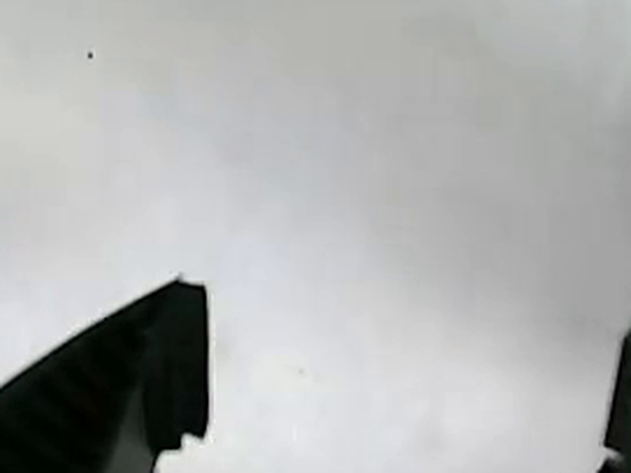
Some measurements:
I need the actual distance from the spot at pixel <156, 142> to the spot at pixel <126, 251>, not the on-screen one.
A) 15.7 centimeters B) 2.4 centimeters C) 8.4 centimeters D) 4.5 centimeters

B

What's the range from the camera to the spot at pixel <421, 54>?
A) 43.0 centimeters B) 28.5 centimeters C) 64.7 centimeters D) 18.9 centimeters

D

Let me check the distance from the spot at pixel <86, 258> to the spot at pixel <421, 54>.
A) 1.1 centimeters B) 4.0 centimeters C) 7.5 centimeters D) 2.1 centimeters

C

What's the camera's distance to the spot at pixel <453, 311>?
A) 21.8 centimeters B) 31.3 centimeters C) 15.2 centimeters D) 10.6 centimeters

A

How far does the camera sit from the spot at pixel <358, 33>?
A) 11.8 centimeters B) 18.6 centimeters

B

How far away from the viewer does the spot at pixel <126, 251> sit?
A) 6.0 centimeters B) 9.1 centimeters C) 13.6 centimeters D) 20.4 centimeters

D

